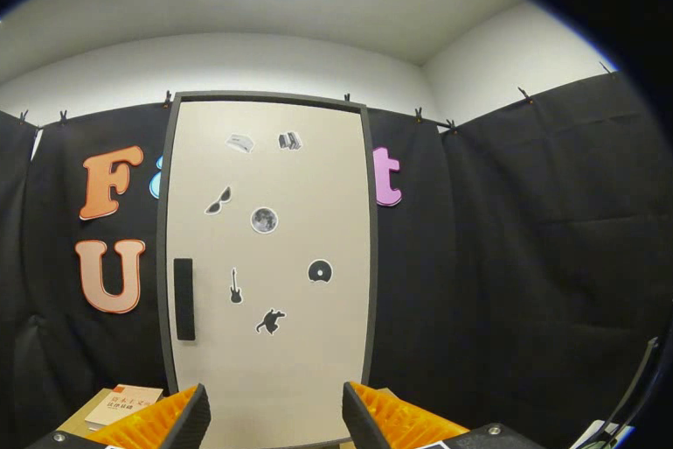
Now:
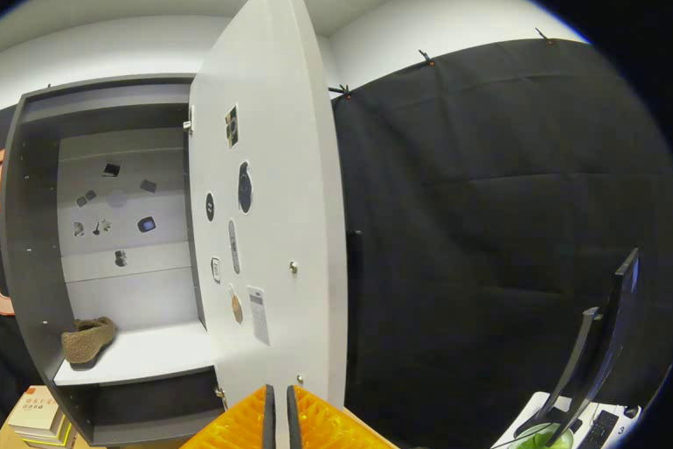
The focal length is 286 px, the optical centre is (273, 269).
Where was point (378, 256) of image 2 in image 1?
[485, 292]
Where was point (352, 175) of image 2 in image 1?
[465, 212]
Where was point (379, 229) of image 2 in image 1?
[488, 266]
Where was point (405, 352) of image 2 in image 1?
[496, 387]
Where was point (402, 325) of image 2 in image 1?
[497, 360]
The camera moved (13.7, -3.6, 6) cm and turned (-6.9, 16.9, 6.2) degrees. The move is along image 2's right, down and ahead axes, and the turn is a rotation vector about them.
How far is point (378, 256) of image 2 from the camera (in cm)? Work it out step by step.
Match in image 1: (485, 292)
Lens distortion: too large to triangulate
Depth by eye ≈ 110.6 cm
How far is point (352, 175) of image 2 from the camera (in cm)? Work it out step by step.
Match in image 1: (465, 212)
Lens distortion: too large to triangulate
Depth by eye ≈ 113.9 cm
